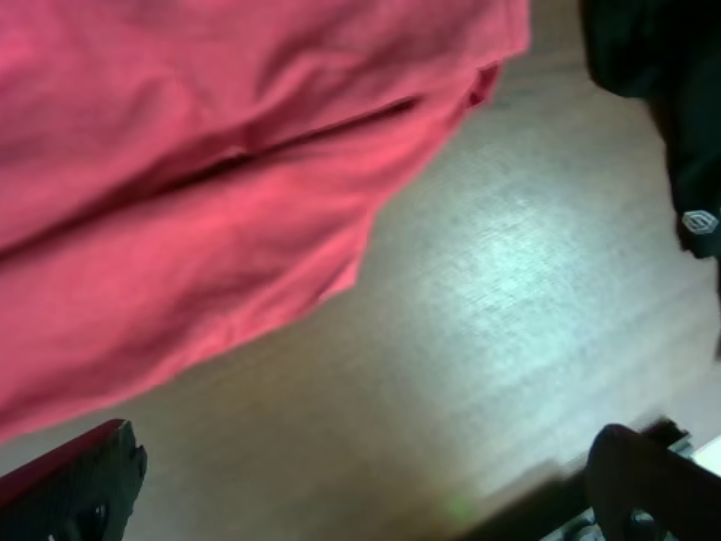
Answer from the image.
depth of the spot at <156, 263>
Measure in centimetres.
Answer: 23.2 cm
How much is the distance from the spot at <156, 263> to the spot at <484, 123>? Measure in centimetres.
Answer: 19.3 cm
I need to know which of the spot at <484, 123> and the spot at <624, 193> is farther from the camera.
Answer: the spot at <624, 193>
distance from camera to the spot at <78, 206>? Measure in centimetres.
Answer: 21.8 cm
